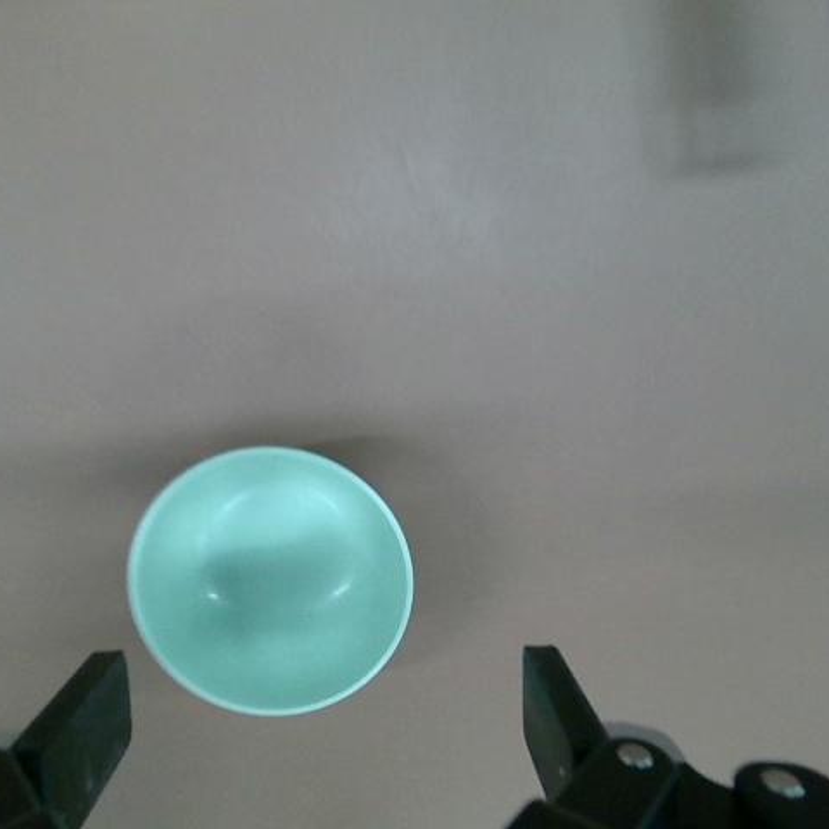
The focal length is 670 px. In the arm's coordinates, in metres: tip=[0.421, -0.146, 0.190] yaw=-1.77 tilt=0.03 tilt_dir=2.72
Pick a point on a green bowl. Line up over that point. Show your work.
Green bowl: at (270, 581)
Where the gripper would land: (347, 486)
Offset right in the image ≈ -0.044 m
Offset up in the image ≈ -0.058 m
Image right, in the arm's axes = (cos(yaw), sin(yaw)) = (cos(-1.77), sin(-1.77)) = (-0.198, -0.980)
Image up, in the arm's axes = (-sin(yaw), cos(yaw)) = (0.980, -0.198)
Move = offset right × image right + offset up × image up = -0.044 × (-0.198, -0.980) + (-0.058) × (0.980, -0.198) = (-0.048, 0.055) m
New position = tip + move = (0.421, -0.146) + (-0.048, 0.055) = (0.373, -0.091) m
Length of the move = √((-0.048)² + 0.055²) = 0.073 m
Lined up already (within 0.02 m)? 0.073 ≥ 0.02, so no
